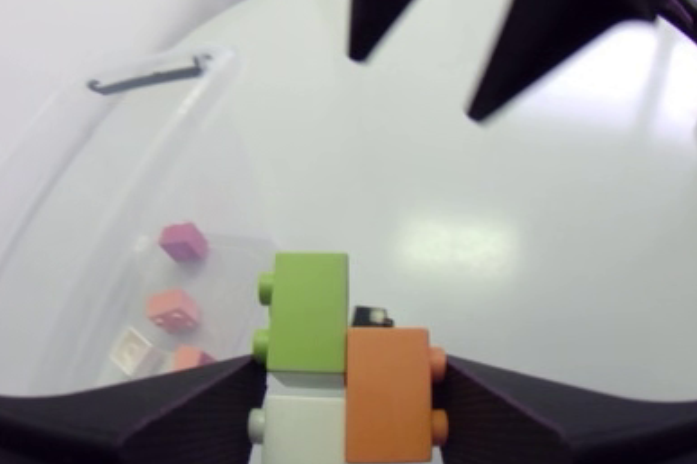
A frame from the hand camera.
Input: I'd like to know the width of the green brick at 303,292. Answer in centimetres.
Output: 2 cm or so.
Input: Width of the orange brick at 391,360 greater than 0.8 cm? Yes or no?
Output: Yes
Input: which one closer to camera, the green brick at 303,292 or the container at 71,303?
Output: The green brick is nearer the lens.
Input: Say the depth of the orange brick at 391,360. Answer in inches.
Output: About 4 in.
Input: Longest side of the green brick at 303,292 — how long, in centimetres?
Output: Around 3 cm long.
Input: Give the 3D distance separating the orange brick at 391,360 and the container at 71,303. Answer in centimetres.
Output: roughly 12 cm
